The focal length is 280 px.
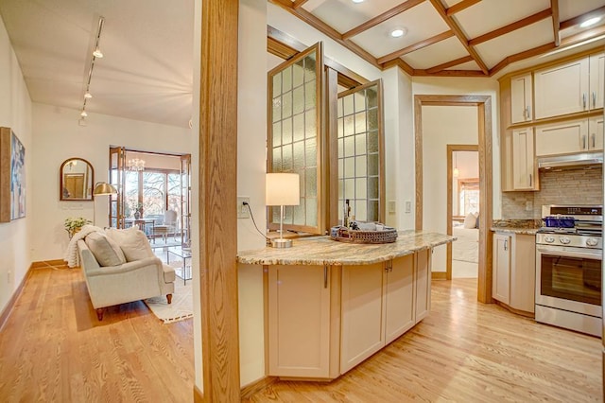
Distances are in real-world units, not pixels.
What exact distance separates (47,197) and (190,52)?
422cm

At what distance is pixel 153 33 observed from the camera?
304 centimetres

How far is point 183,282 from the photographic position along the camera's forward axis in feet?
13.8

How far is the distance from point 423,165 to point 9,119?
567cm

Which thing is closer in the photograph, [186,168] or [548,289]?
[548,289]

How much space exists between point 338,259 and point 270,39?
188 cm

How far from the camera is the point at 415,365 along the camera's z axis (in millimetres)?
2129

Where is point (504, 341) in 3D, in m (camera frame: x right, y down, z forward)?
(1.82, 1.26, 2.53)

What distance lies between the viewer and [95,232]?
3414 mm

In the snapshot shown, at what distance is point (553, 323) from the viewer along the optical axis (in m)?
2.80

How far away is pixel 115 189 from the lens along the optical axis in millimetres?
5301

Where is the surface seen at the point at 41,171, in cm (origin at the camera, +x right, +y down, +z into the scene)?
(-481, -55, 516)

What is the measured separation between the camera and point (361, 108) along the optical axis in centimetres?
312

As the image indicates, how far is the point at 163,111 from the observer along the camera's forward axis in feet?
18.6

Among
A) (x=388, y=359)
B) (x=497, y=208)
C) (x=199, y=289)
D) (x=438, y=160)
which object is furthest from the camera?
(x=438, y=160)

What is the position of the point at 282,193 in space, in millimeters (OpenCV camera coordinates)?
(-135, -53, 1860)

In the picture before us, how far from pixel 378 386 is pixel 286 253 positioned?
1108 mm

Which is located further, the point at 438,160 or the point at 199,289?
the point at 438,160

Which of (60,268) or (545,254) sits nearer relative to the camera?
(545,254)

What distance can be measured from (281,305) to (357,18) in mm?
2558

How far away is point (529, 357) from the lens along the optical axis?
227 cm

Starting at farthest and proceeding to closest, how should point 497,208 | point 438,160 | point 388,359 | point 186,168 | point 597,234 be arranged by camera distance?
point 186,168
point 438,160
point 497,208
point 597,234
point 388,359

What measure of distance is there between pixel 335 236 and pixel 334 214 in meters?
0.30
